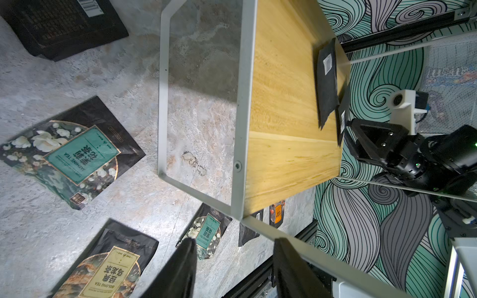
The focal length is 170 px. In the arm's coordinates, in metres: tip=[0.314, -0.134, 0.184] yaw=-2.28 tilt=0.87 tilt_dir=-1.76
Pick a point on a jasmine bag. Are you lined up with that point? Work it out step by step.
Jasmine bag: pixel (75, 152)
Going straight down, the gripper lands at: (138, 185)
Gap right in the image ~ -0.058 m
Gap up in the image ~ 0.044 m
Image right, in the arm's axes = (cos(yaw), sin(yaw)) = (cos(-2.28), sin(-2.28)) = (-0.651, -0.759)
Image up, in the arm's axes = (-sin(yaw), cos(yaw)) = (0.759, -0.651)
Move = gap right * image right + gap up * image up = -0.058 * (-0.651, -0.759) + 0.044 * (0.759, -0.651) = (0.071, 0.015) m
Goal = tip + move = (0.314, -0.134) + (0.071, 0.015) = (0.385, -0.119) m
Length of the move = sqrt(0.071**2 + 0.015**2) = 0.073 m
Lined up (within 0.02 m)? 0.073 >= 0.02, so no
